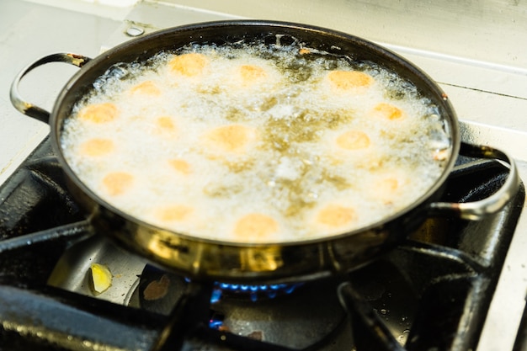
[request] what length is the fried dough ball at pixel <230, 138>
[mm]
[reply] approx. 50 millimeters
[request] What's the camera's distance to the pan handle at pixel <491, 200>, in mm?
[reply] approx. 763 millimeters
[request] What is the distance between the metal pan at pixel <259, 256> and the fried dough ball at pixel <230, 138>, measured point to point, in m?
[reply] approx. 0.19 meters
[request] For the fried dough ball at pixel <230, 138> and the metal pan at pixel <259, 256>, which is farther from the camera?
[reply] the fried dough ball
